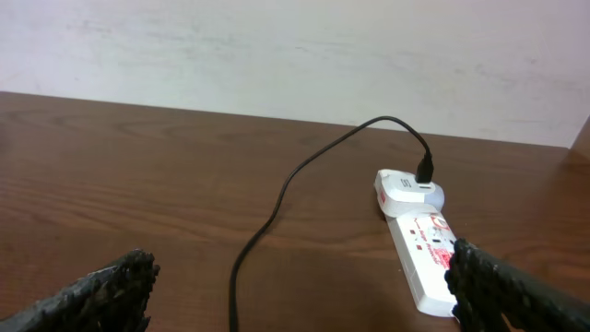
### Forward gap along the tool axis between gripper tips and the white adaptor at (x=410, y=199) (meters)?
0.213 m along the approach axis.

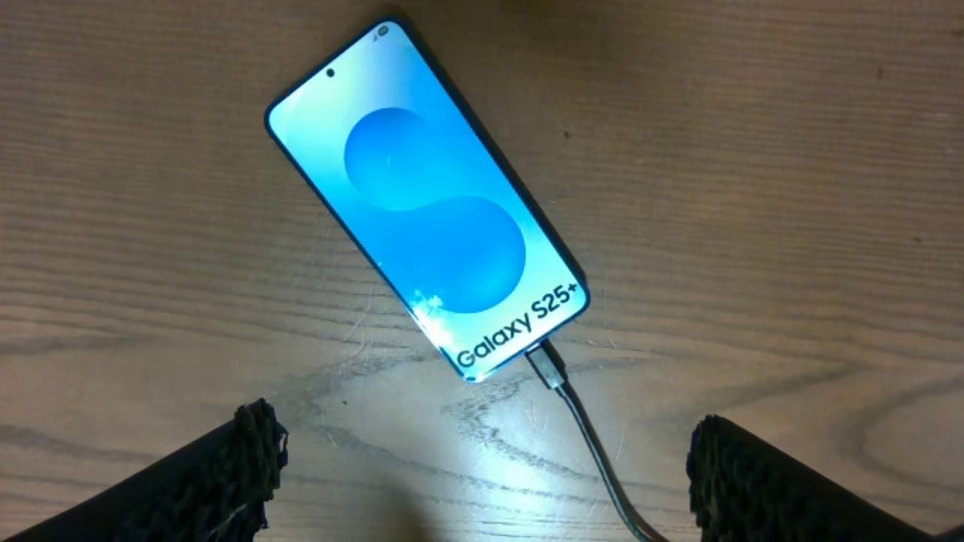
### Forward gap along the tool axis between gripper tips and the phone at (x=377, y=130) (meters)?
0.146 m along the approach axis.

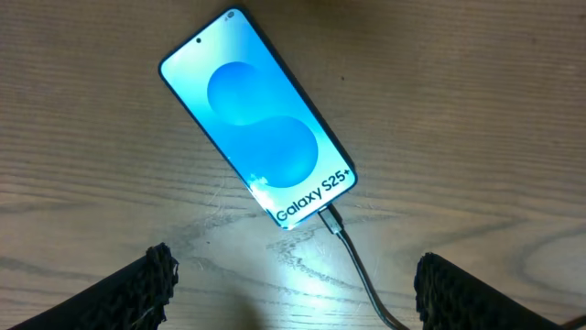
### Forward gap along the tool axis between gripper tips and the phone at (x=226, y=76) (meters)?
0.146 m along the approach axis.

